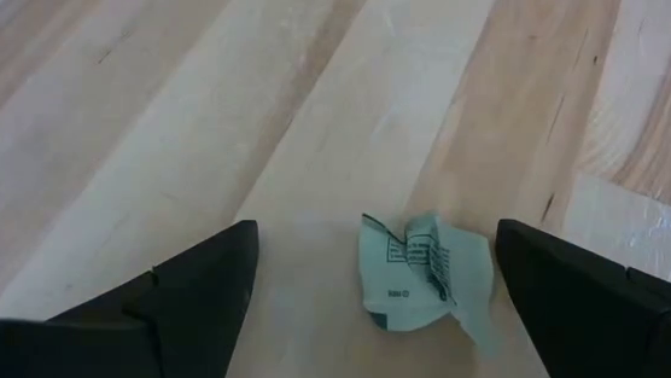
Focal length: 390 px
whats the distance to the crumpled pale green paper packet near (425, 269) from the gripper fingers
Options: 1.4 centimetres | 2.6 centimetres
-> 1.4 centimetres
